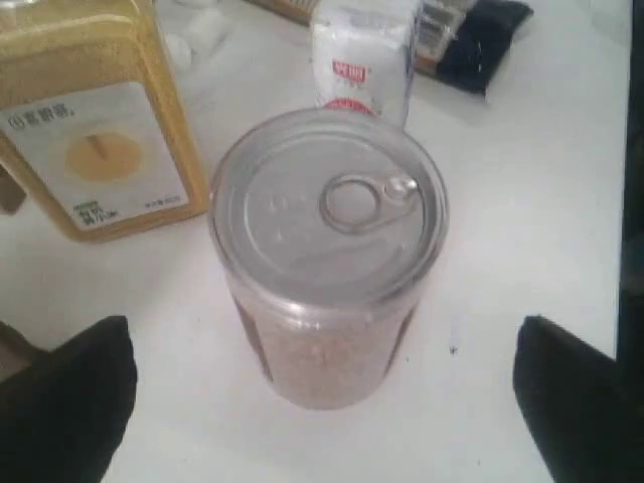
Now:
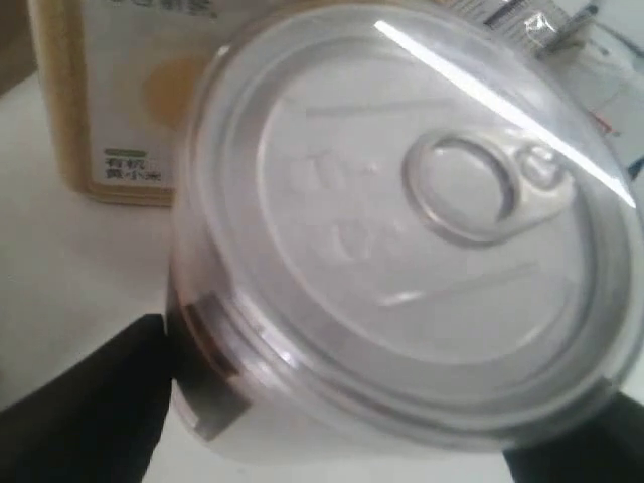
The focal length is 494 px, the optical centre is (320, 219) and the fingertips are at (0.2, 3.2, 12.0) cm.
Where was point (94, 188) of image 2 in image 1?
[84, 234]
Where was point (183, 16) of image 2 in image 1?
[58, 121]
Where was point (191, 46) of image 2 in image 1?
[75, 132]
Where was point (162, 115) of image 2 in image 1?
[93, 175]
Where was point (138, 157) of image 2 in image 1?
[94, 205]
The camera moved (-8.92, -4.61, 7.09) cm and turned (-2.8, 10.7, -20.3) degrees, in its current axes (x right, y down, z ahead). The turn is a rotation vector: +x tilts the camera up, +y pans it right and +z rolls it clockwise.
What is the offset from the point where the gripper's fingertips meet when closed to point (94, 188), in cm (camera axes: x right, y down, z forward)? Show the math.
Match in image 1: (84, 234)
Lens distortion: small
Without the rotation = (84, 234) rotated by (2.8, -10.7, 20.3) degrees = (-26, 100)
Shift in x = -26 − 94 = -120 px
Pixels from centre = -26 − 320 = -346 px
Depth = (focal length × move right − pixels from centre × move ahead) / shift = (494 × (-8.92) − (-346) × 7.09) / (-120) = (-4406.48 − (-2453.14)) / (-120) = -1953.34 / (-120) = 16.3 cm
Right of the camera = (x − centre x) × depth / focal length = (94 − 320) × 16.3 / 494 = -7.5 cm
Down from the camera = (y − centre y) × depth / focal length = (188 − 219) × 16.3 / 494 = -1.0 cm
From the fingertips = (right, down, depth) − fingertips = (-7.5, -1.0, 16.3) − (0.2, 3.2, 12.0) = (-7.7, -4.2, 4.3) cm
Between the fingers? no
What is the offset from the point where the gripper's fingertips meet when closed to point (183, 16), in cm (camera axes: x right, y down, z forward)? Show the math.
Match in image 1: (58, 121)
Lens distortion: small
Without the rotation = (58, 121) rotated by (2.8, -10.7, 20.3) degrees = (-13, -32)
Shift in x = -13 − 183 = -196 px
Pixels from centre = -13 − 320 = -333 px
Depth = (focal length × move right − pixels from centre × move ahead) / shift = (494 × (-8.92) − (-333) × 7.09) / (-196) = (-4406.48 − (-2360.97)) / (-196) = -2045.51 / (-196) = 10.4 cm
Right of the camera = (x − centre x) × depth / focal length = (183 − 320) × 10.4 / 494 = -2.9 cm
Down from the camera = (y − centre y) × depth / focal length = (16 − 219) × 10.4 / 494 = -4.3 cm
From the fingertips = (right, down, depth) − fingertips = (-2.9, -4.3, 10.4) − (0.2, 3.2, 12.0) = (-3.1, -7.5, -1.6) cm
Between the fingers? no
